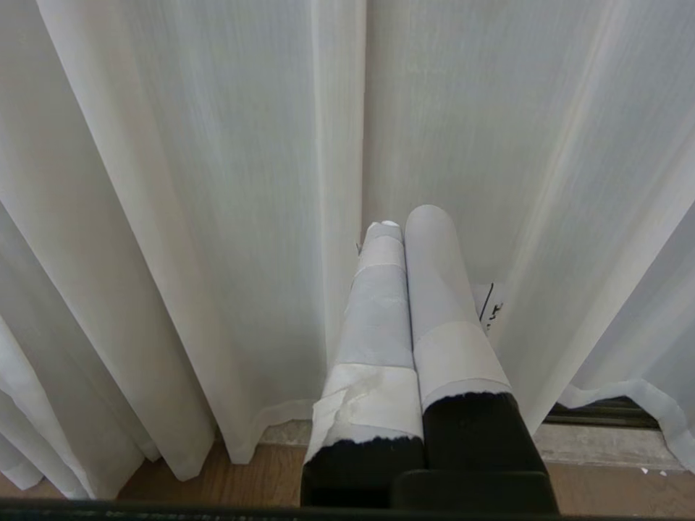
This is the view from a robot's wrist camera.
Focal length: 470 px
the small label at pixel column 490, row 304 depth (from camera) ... 60 centimeters
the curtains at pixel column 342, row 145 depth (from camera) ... 41 centimeters
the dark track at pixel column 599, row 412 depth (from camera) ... 87 centimeters
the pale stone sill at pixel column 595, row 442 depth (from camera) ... 84 centimeters
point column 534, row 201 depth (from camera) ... 48 centimeters
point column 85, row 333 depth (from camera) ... 58 centimeters
